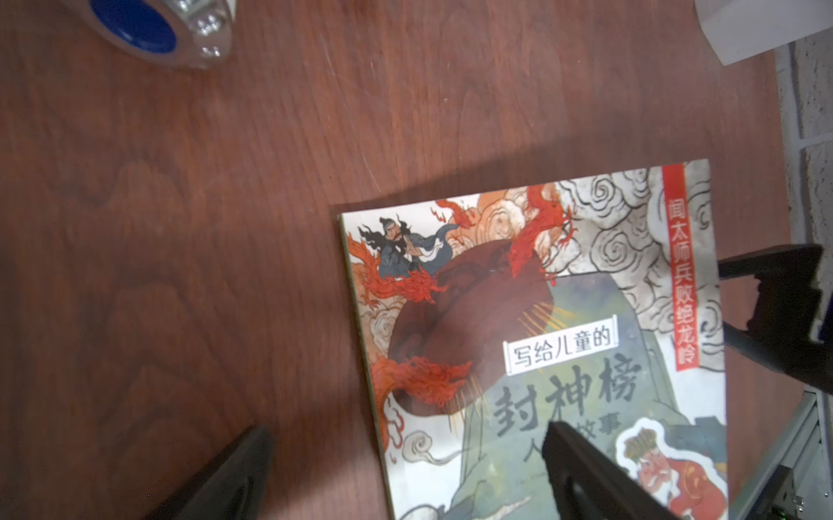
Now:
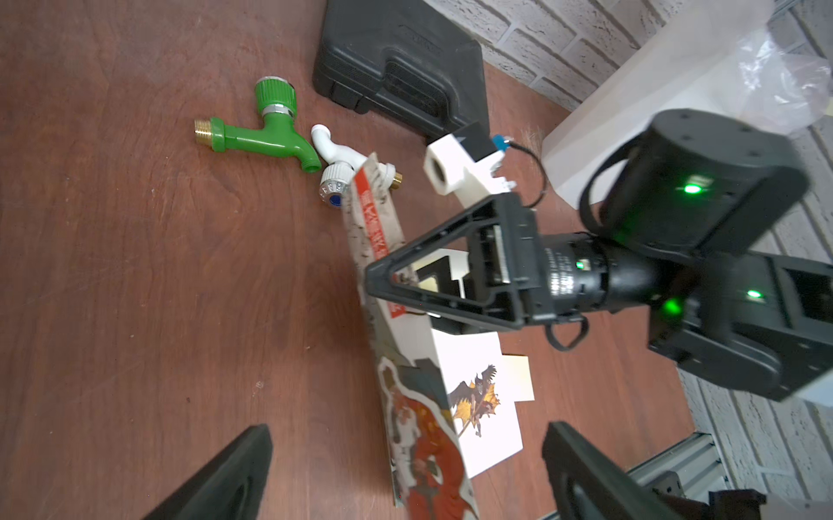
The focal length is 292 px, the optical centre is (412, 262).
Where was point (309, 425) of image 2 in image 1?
out of view
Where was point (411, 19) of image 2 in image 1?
out of view
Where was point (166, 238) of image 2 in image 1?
out of view
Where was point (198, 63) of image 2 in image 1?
out of view
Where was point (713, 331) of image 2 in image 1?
moved
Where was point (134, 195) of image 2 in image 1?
out of view
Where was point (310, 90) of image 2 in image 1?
out of view
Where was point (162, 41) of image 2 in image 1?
out of view
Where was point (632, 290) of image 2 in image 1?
moved
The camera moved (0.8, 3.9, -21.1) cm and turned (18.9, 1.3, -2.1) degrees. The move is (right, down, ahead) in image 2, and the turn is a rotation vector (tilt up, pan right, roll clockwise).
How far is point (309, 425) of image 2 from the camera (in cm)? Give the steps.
Match in image 1: out of view, so can't triangulate
Depth by eye ≈ 24.4 cm
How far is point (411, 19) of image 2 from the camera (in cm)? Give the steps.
Match in image 1: out of view, so can't triangulate
Depth by eye ≈ 36.0 cm
